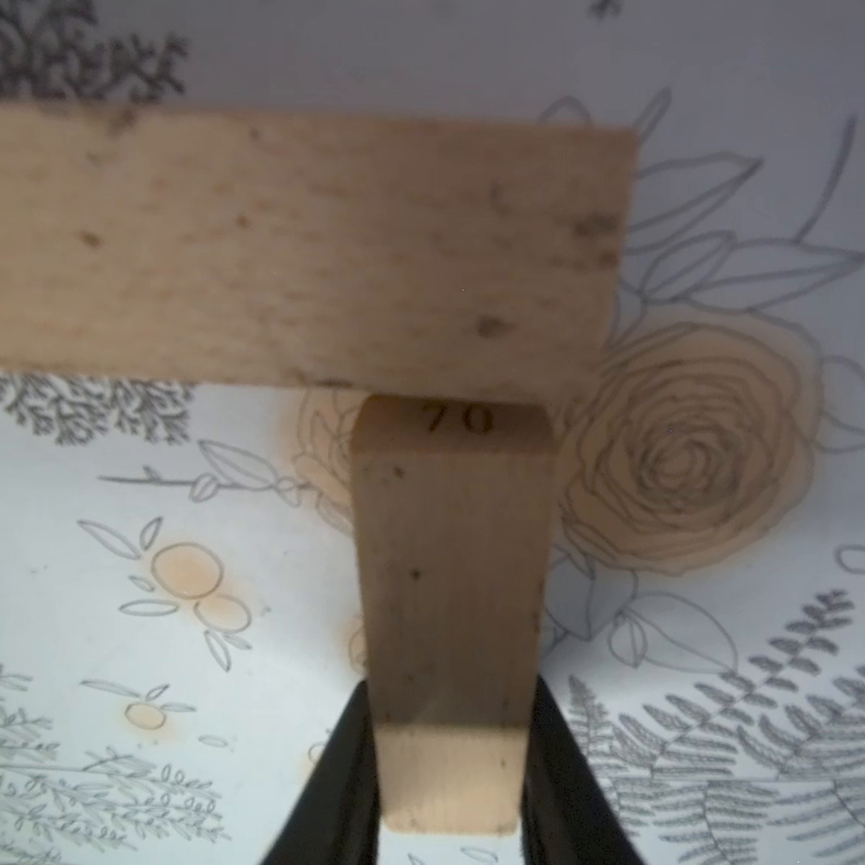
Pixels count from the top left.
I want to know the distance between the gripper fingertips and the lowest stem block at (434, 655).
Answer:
Distance is 0.028 m.
